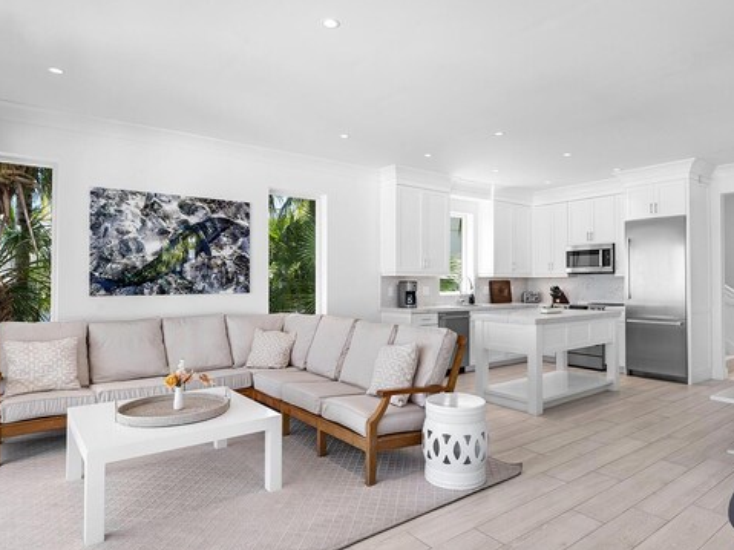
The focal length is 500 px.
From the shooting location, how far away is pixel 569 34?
2.80 m

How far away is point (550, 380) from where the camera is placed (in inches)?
216

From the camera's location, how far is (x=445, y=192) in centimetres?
672

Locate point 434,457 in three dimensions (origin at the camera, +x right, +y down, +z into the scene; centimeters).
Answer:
(42, 112, 302)

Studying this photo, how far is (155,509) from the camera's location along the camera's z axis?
111 inches

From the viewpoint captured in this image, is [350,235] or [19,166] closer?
[19,166]

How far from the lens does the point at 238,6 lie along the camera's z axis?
265cm

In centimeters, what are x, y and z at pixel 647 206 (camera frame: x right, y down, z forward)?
(358, -88, 614)

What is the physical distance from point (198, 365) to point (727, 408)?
5.03 m

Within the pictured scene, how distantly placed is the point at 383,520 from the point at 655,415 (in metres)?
3.18

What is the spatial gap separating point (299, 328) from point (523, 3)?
11.0ft

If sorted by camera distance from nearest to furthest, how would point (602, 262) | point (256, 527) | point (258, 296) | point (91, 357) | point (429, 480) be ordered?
point (256, 527) < point (429, 480) < point (91, 357) < point (258, 296) < point (602, 262)

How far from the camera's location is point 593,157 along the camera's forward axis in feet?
18.3

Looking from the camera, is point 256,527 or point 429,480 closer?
point 256,527

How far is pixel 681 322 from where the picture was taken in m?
5.74

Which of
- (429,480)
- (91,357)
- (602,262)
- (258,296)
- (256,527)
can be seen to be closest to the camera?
(256,527)

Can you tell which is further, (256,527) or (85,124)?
(85,124)

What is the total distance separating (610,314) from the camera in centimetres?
538

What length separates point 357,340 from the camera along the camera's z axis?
4.10 m

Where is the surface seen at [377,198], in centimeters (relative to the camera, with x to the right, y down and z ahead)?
(15, -98, 640)

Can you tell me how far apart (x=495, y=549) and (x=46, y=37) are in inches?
147

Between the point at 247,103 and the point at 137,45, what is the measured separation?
1.04 m

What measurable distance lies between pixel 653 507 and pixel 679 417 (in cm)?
212
